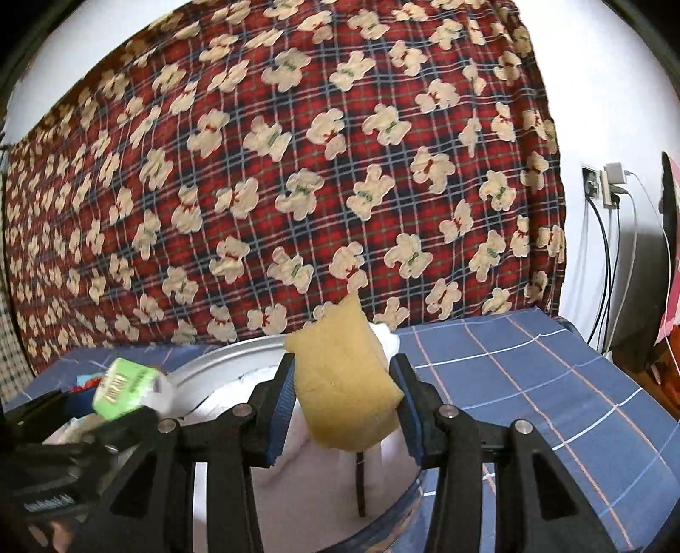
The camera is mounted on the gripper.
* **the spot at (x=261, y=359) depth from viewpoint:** 31.5cm.
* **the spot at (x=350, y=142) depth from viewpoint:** 34.4cm.
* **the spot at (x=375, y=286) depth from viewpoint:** 41.9cm.
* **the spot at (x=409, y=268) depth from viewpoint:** 40.7cm.
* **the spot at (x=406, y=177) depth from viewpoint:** 36.3cm.
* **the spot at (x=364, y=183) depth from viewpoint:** 36.8cm.
